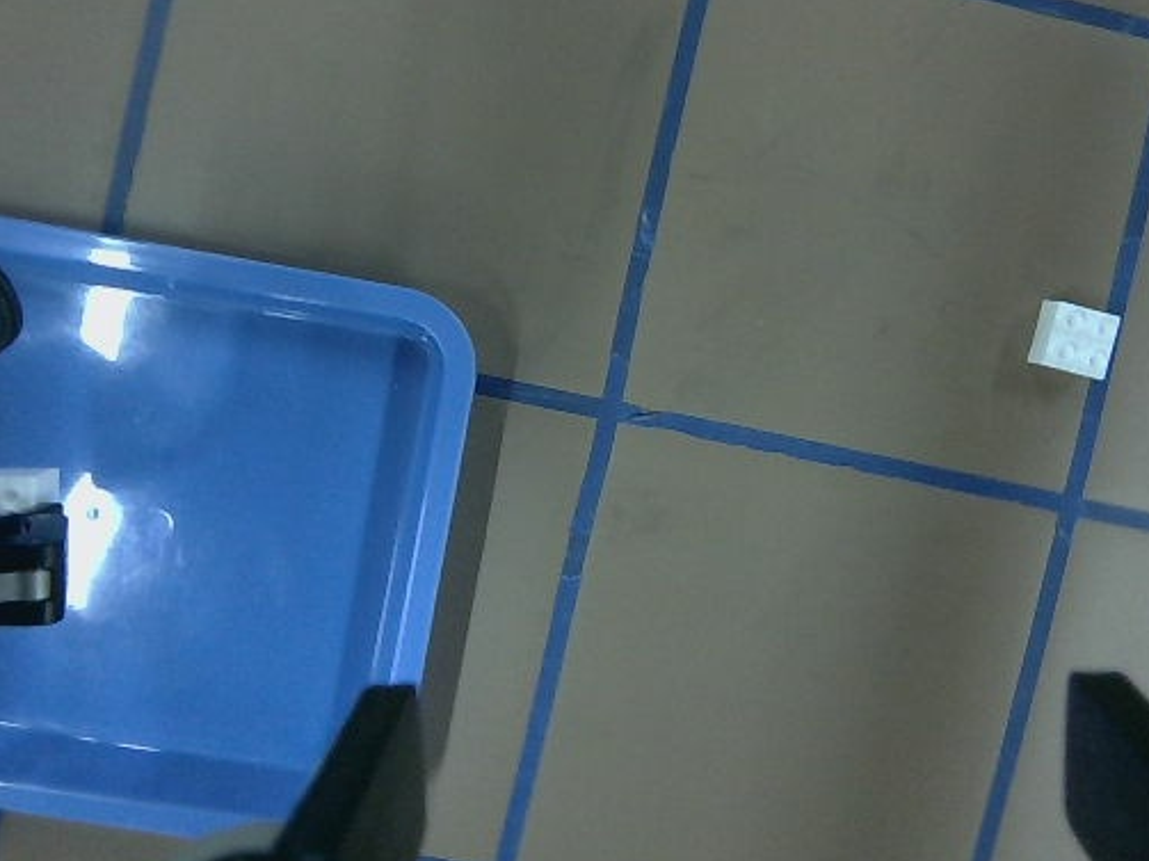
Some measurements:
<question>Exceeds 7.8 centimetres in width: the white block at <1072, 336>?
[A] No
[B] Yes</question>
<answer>A</answer>
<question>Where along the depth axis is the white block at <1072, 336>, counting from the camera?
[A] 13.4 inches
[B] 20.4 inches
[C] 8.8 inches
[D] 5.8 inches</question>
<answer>B</answer>
